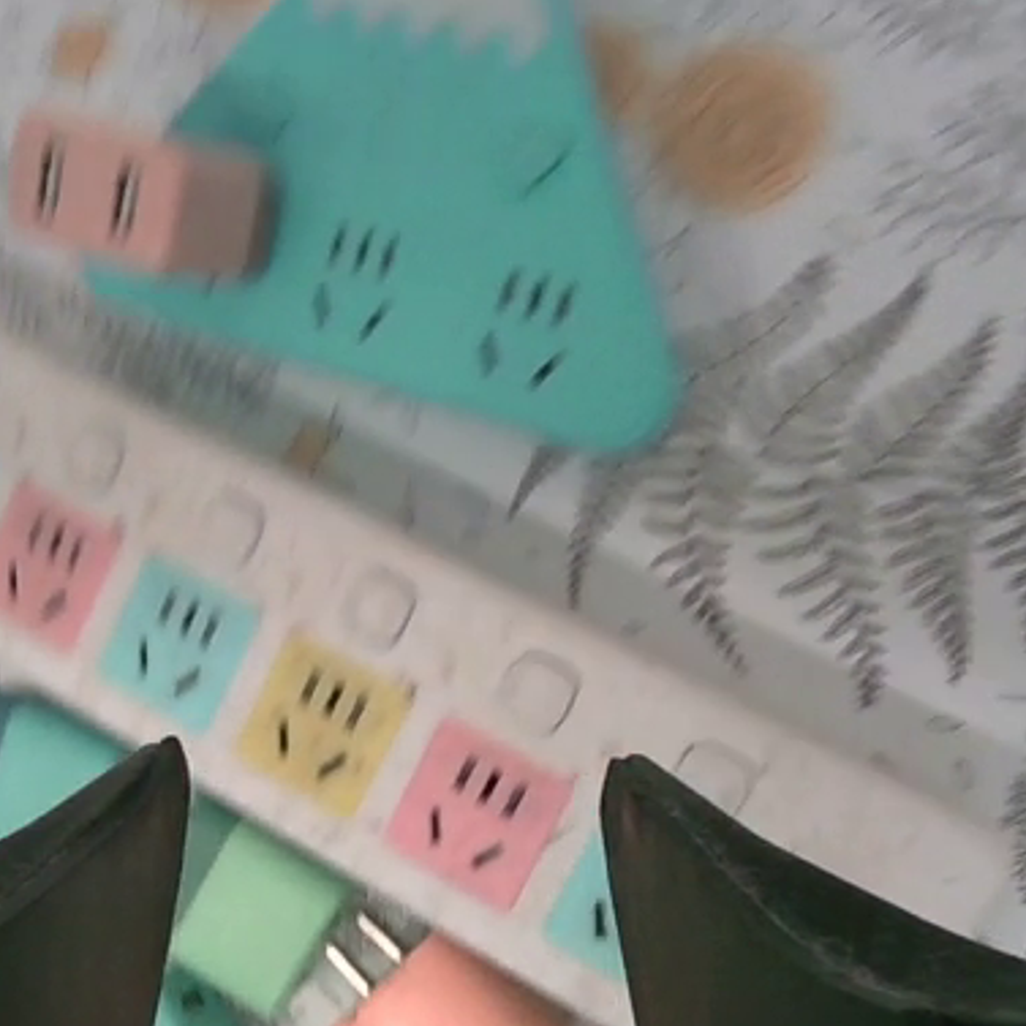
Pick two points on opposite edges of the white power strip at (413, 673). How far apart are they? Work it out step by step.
Real size ≈ 7.6 cm
Endpoints: (322, 856), (466, 569)
Apparent size = sqrt((466 - 322)^2 + (856 - 569)^2) = 321 px
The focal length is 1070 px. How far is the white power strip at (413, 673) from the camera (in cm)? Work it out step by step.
Distance from the camera = focal length * real size / apparent size = 1070 * 7.6 / 321 = 25.3 cm
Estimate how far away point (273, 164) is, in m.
0.25
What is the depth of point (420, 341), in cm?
24.3
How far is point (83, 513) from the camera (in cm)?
26.8
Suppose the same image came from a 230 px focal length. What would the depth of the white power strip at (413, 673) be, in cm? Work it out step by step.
Distance from the camera = focal length * real size / apparent size = 230 * 7.6 / 321 = 5.4 cm
